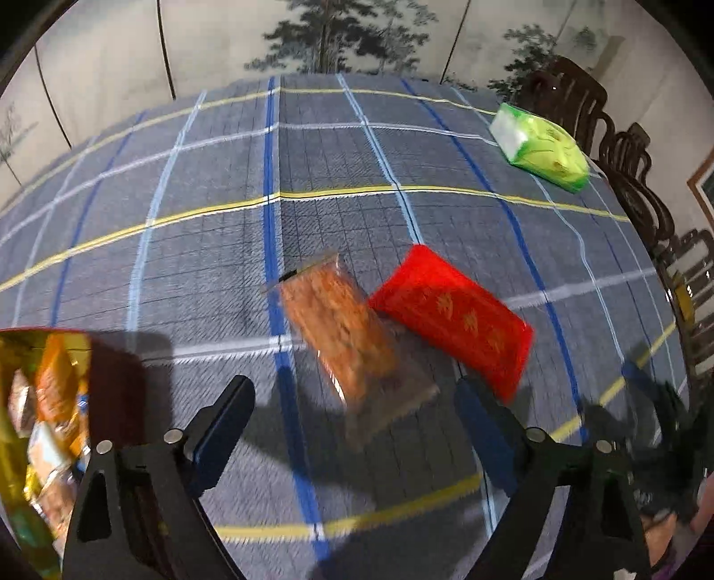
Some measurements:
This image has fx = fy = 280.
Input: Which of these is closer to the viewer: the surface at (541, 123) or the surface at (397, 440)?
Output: The surface at (397, 440).
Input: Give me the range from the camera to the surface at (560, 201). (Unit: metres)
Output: 0.258 meters.
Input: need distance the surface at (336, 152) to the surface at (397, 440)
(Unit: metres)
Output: 0.232 meters.
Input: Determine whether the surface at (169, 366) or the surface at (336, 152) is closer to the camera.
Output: The surface at (169, 366).
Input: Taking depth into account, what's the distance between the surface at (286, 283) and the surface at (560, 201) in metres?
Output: 0.338 meters.
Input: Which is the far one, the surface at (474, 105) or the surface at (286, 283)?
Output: The surface at (474, 105).
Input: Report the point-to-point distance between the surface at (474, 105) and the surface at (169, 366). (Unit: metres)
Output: 0.517 meters.
